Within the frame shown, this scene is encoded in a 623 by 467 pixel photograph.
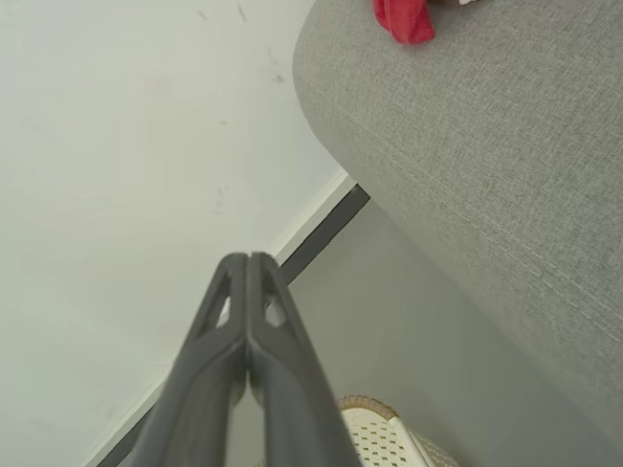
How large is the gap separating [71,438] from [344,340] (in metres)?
0.606

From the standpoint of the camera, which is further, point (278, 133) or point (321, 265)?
point (321, 265)

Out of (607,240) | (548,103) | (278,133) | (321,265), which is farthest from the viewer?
(321,265)

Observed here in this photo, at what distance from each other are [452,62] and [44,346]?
76.0cm

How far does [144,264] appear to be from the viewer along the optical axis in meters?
0.709

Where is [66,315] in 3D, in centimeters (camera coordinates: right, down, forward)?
(-40.0, 13.4, 71.3)

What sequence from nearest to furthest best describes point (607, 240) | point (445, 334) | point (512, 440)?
point (607, 240) → point (512, 440) → point (445, 334)

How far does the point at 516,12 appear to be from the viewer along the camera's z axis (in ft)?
0.777

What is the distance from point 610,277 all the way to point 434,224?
11.3cm

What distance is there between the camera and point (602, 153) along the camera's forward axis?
186 mm

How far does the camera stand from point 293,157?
694 mm

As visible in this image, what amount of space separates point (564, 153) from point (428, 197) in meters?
0.088

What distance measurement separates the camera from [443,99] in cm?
26.3

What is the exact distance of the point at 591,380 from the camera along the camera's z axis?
0.663ft

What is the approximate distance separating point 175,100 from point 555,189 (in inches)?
20.10

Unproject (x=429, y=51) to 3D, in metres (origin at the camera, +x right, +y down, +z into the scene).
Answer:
(0.068, -0.106, 0.280)

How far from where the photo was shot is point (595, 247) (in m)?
0.184

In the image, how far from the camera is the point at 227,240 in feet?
2.411

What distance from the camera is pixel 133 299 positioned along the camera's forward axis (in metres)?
0.737

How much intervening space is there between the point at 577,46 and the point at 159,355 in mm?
784

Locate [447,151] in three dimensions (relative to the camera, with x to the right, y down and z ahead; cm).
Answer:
(7.2, -4.3, 25.7)

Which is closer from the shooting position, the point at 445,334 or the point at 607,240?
the point at 607,240
